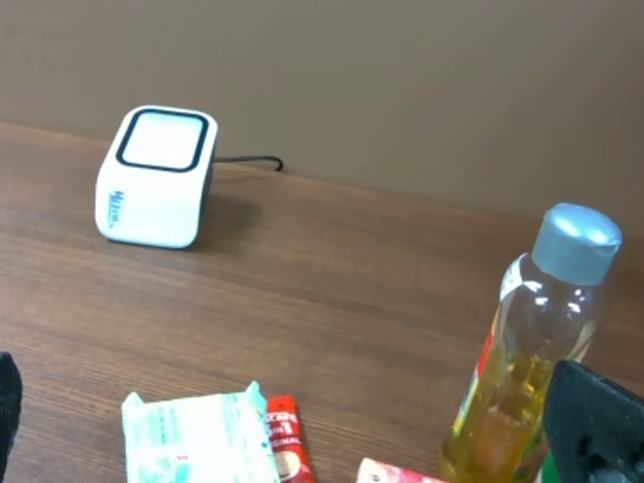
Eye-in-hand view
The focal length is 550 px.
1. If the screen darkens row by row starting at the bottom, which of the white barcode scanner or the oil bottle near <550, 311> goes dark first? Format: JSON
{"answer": "the oil bottle"}
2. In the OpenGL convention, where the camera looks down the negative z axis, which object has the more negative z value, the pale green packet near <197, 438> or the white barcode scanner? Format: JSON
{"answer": "the white barcode scanner"}
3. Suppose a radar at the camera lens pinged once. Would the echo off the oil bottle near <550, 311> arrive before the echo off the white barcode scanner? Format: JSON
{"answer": "yes"}
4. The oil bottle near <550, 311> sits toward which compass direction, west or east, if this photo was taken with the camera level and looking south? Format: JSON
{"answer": "west"}
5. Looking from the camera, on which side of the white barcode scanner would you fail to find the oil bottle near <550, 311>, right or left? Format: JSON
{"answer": "left"}
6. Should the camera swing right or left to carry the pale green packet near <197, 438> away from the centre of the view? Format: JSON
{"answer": "right"}
